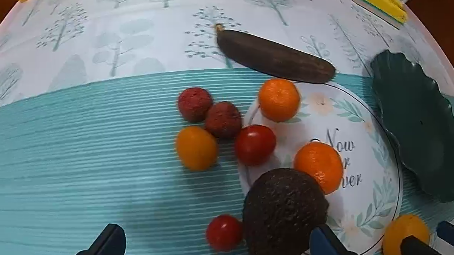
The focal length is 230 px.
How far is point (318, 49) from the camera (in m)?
0.26
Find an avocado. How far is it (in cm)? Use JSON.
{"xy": [282, 216], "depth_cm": 13.1}
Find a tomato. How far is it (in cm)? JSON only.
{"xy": [225, 232], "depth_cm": 15.5}
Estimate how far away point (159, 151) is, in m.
0.20
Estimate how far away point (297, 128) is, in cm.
21.4
